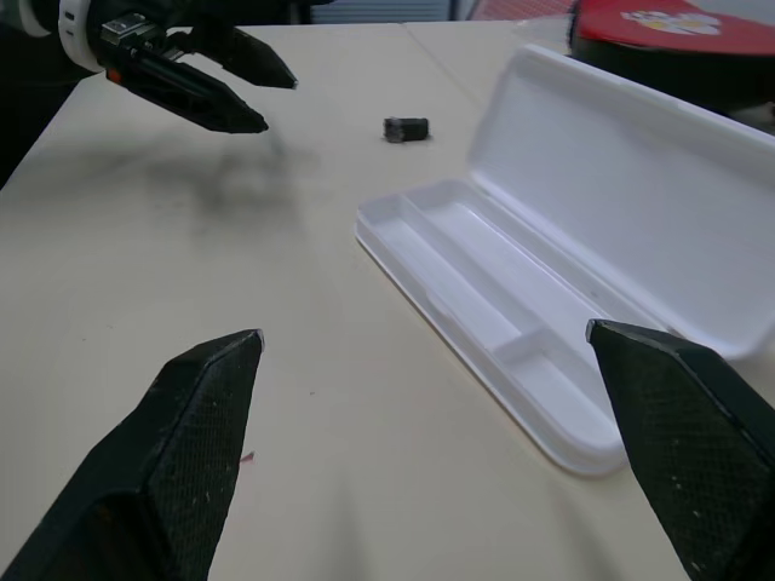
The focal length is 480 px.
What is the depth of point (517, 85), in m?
0.285
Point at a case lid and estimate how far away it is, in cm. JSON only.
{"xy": [572, 133], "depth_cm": 25.8}
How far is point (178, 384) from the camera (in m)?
0.071
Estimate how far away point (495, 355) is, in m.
0.228
